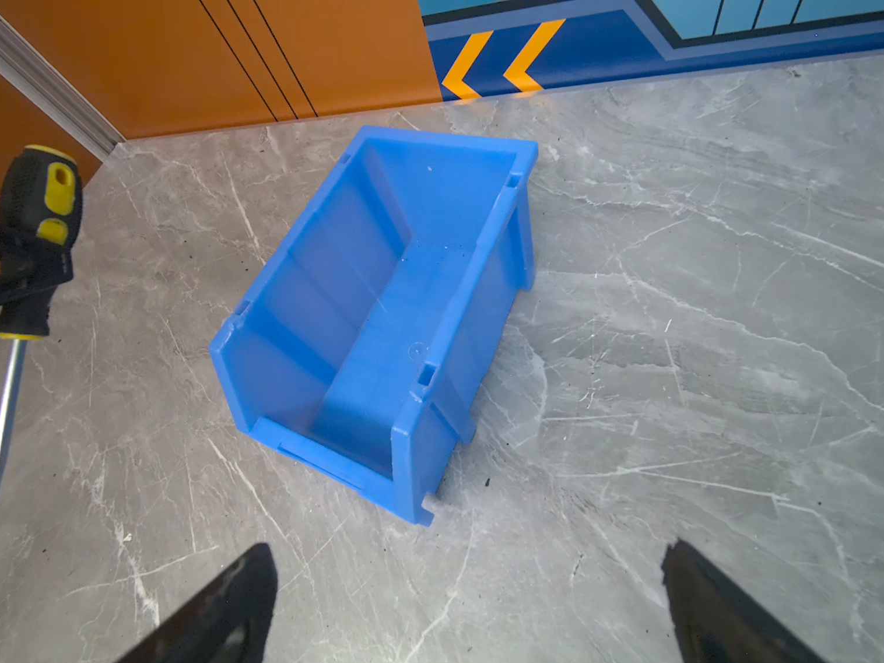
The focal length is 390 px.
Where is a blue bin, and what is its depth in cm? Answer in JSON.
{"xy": [355, 343], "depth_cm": 36.4}
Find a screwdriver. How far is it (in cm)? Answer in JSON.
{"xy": [41, 190], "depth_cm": 17.6}
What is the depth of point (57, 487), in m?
0.369
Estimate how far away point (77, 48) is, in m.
0.571
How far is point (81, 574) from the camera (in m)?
0.324
